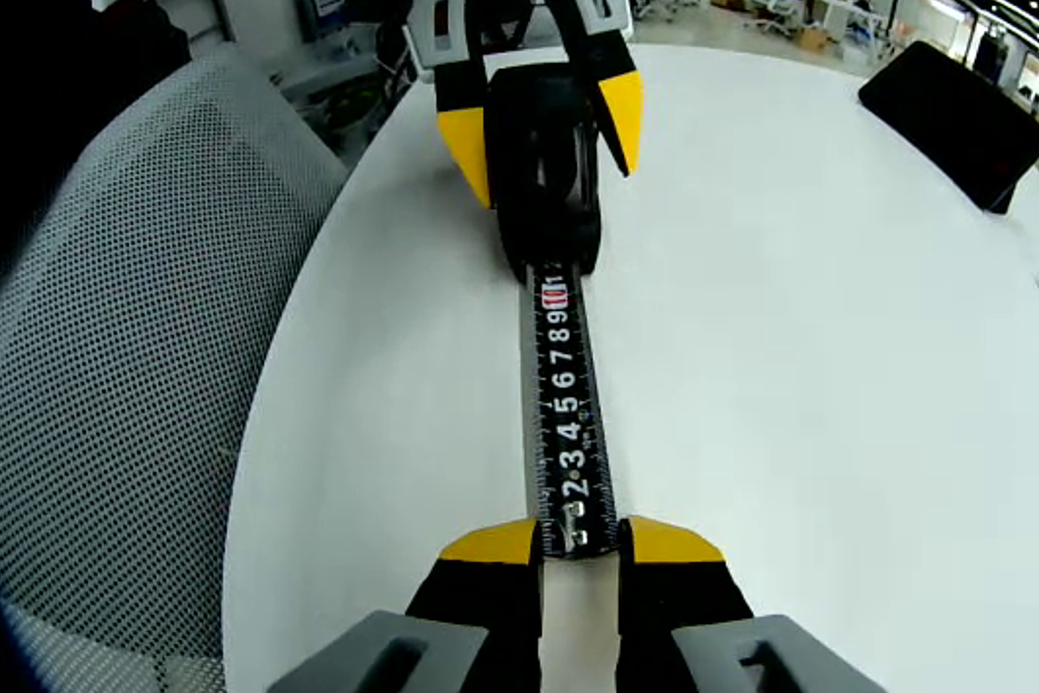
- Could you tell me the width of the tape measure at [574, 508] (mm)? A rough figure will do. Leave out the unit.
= 23
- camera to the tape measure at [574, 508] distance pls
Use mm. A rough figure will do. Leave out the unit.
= 116
